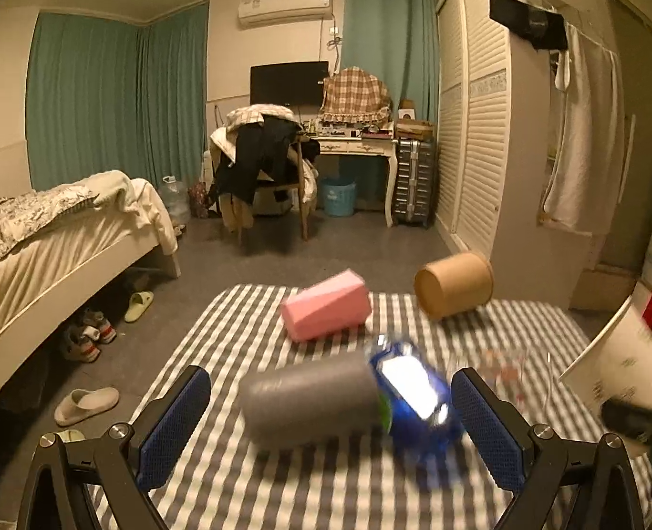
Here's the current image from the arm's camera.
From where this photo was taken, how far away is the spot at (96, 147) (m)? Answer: 2.07
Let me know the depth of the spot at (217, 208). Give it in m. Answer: 2.42
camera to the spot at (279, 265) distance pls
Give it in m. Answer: 1.69
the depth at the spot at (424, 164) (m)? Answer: 2.08
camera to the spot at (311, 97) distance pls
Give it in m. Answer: 2.31
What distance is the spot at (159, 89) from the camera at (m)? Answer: 2.49
